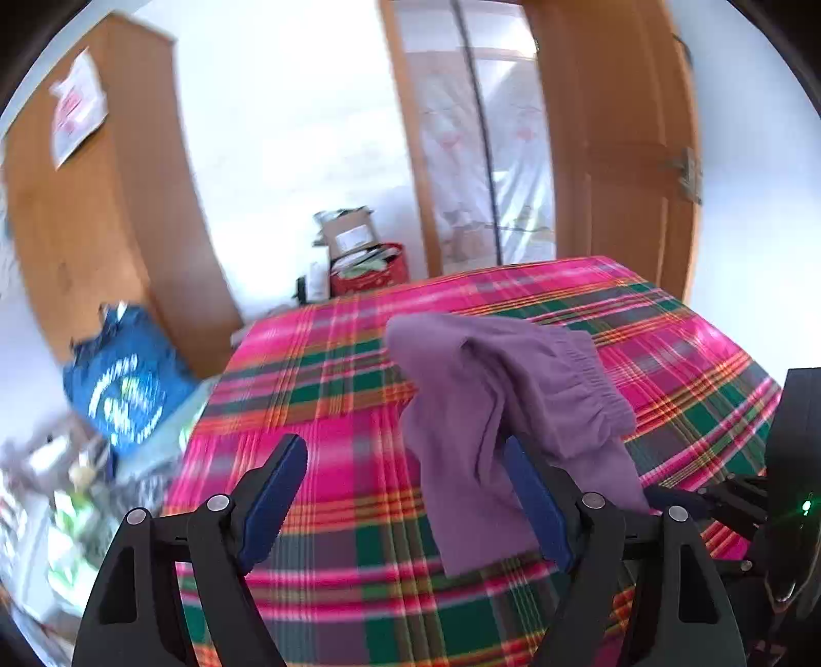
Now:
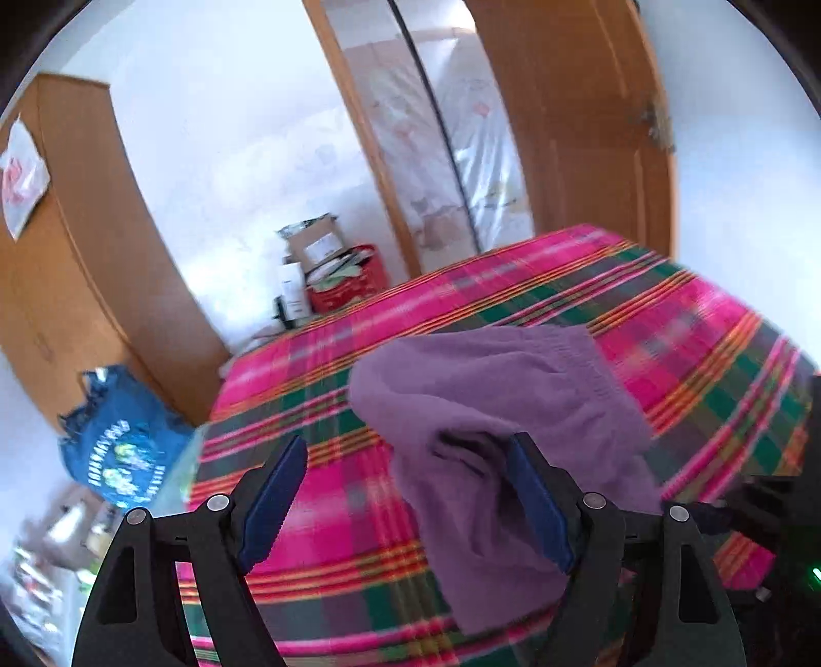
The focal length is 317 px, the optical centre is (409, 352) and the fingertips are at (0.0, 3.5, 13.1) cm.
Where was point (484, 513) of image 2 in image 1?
[486, 451]
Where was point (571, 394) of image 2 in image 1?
[568, 376]
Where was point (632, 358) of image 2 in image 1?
[627, 369]
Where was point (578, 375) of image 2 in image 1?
[576, 365]
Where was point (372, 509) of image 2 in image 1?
[376, 458]
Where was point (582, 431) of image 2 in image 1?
[573, 404]
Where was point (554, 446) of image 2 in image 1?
[548, 409]
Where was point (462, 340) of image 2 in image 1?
[482, 323]
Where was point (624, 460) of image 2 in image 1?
[607, 435]
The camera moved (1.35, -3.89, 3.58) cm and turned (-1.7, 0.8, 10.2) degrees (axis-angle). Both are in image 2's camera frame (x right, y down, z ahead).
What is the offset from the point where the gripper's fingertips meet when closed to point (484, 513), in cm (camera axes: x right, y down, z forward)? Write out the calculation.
Match in image 1: (486, 451)
Lens distortion: too large to triangulate
Depth by eye ≈ 12.8 cm
Right of the camera ≈ 3.4 cm
Down from the camera ≈ 7.3 cm
From the fingertips = (right, down, depth) - fingertips = (3.4, 7.3, 12.8) - (0.0, 3.5, 13.1) = (3.4, 3.8, -0.3) cm
Would the fingertips close on that exact spot? no
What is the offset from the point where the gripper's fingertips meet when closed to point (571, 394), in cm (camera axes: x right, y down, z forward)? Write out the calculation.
Match in image 1: (568, 376)
Lens distortion: too large to triangulate
Depth by eye ≈ 19.1 cm
Right of the camera ≈ 10.8 cm
Down from the camera ≈ 2.8 cm
From the fingertips = (right, down, depth) - fingertips = (10.8, 2.8, 19.1) - (0.0, 3.5, 13.1) = (10.8, -0.7, 6.0) cm
Would the fingertips close on that exact spot? no
